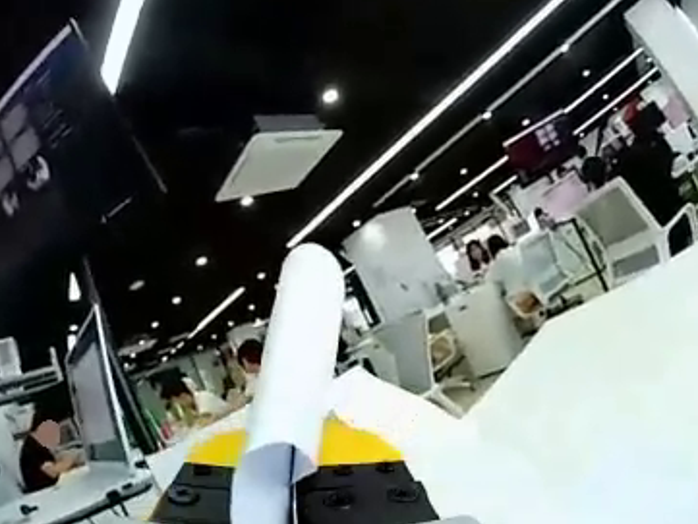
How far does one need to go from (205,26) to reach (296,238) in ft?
13.513

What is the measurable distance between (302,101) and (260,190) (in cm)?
93.3

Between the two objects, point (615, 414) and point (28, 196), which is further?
point (28, 196)

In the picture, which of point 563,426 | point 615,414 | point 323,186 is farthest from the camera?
point 323,186

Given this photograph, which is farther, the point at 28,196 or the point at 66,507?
the point at 28,196

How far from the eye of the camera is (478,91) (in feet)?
15.466

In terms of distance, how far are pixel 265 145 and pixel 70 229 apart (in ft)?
8.710

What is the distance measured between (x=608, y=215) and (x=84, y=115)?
212.0 centimetres

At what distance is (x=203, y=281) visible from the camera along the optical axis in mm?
5348

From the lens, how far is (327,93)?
345.0cm

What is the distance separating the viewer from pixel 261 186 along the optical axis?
3.685 m

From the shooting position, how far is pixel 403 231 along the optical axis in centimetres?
614.4

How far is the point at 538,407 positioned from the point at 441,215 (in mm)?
6273

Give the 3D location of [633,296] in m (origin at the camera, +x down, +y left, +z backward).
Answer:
(0.077, -0.573, -0.668)

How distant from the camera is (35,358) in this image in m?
4.010

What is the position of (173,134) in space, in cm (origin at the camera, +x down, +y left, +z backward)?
(-102.7, 139.7, -293.7)

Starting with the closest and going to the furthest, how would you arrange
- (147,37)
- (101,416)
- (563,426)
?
1. (563,426)
2. (101,416)
3. (147,37)

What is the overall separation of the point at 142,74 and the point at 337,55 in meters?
1.564

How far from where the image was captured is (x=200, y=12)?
2.010 meters

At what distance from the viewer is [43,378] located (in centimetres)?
349.7

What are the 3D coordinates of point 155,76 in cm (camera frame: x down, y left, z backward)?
(-125.2, 127.2, -230.5)

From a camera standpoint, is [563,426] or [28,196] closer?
[563,426]

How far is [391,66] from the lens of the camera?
3478mm
